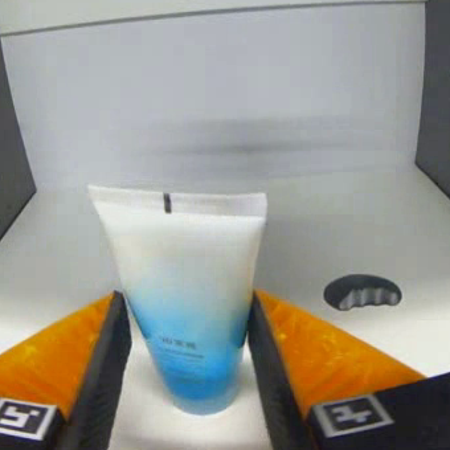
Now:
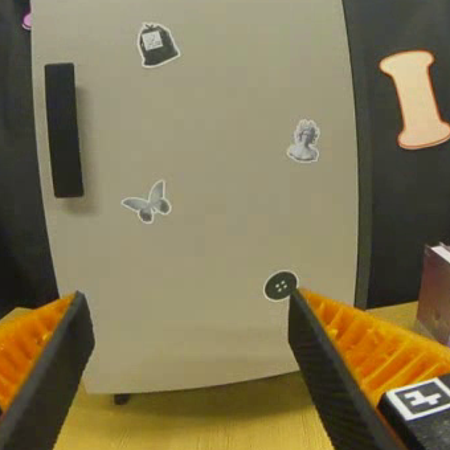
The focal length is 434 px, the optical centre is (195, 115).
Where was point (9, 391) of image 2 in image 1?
on the gripper
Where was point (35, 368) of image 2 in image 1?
on the gripper
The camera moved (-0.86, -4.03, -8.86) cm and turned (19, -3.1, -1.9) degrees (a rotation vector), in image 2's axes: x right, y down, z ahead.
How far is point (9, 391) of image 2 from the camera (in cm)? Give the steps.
In image 1: it moves with the camera, so can't triangulate
Depth: about 7.8 cm
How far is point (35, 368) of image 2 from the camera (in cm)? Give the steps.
In image 1: it moves with the camera, so can't triangulate
Depth: about 9.0 cm
